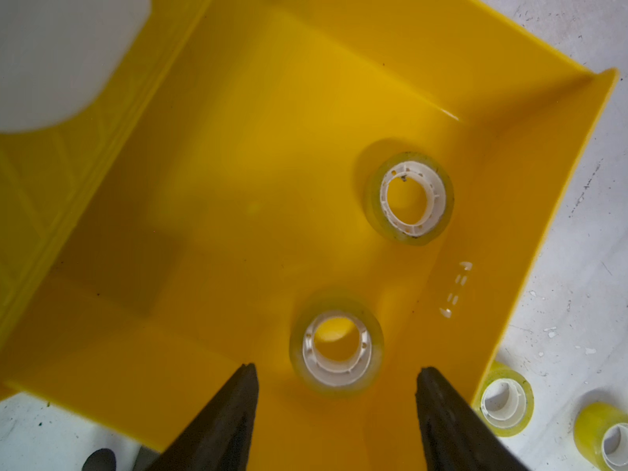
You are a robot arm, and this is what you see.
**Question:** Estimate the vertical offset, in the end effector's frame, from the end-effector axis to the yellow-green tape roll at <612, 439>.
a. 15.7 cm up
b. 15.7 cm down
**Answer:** b

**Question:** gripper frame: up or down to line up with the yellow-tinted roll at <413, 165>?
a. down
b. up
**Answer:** b

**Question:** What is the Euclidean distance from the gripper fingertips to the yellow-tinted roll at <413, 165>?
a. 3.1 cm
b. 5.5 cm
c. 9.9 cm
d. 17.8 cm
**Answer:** c

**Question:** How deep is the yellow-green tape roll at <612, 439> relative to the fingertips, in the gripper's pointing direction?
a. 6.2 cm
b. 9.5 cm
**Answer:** a

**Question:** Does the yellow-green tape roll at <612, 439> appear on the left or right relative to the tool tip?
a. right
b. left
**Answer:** a

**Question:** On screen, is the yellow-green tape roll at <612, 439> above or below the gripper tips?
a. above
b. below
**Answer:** b

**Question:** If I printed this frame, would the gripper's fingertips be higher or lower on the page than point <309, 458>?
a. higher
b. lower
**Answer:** a

